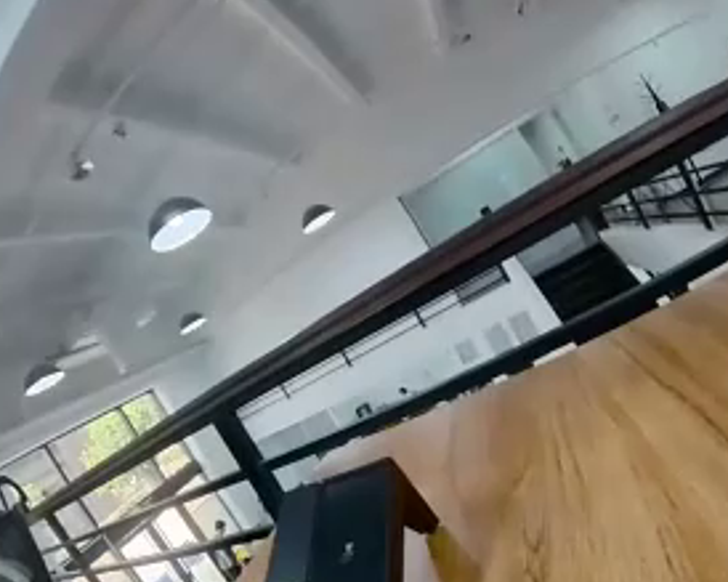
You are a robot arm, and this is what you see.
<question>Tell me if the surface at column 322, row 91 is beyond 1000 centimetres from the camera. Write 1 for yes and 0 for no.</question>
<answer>0</answer>
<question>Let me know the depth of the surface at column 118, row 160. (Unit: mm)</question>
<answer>3439 millimetres</answer>
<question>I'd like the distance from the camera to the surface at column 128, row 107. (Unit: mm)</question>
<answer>3196 millimetres</answer>
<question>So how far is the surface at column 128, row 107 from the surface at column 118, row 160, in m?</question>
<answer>0.536 metres</answer>
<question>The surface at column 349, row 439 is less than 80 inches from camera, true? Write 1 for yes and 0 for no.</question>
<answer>1</answer>
